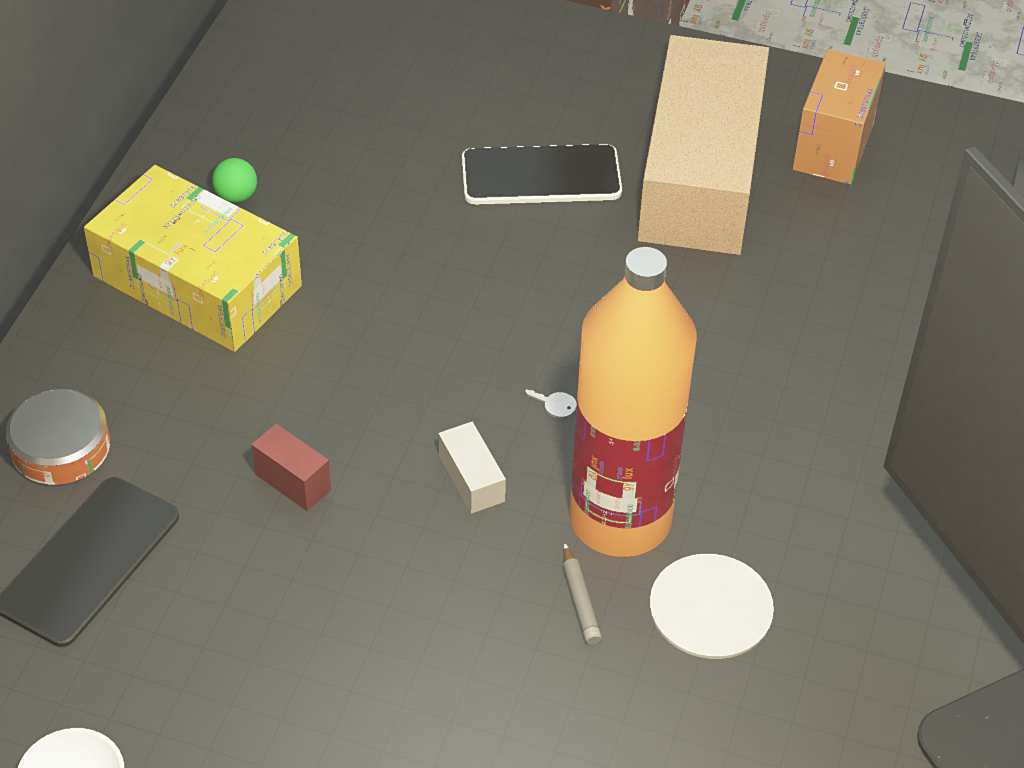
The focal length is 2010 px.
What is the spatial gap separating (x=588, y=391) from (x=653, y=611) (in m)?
0.210

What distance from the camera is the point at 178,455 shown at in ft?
5.749

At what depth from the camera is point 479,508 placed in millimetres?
1717

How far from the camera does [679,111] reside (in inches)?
76.03

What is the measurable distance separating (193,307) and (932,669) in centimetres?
72.2

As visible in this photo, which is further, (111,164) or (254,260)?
(111,164)

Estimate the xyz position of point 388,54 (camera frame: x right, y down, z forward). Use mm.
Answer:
(-129, -344, 2103)

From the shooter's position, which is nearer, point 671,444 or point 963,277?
point 963,277

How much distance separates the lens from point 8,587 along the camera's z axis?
164.9 centimetres

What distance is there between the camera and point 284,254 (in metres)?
1.829

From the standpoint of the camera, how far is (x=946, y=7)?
132.19 inches

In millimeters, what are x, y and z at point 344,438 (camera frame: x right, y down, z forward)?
(-147, 48, 1768)

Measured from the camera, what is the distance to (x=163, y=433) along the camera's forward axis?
176.8cm

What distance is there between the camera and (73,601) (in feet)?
5.385

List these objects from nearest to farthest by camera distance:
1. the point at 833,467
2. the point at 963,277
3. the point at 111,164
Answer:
1. the point at 963,277
2. the point at 833,467
3. the point at 111,164

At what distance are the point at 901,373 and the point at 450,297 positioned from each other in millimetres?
421

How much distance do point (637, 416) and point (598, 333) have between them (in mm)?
76
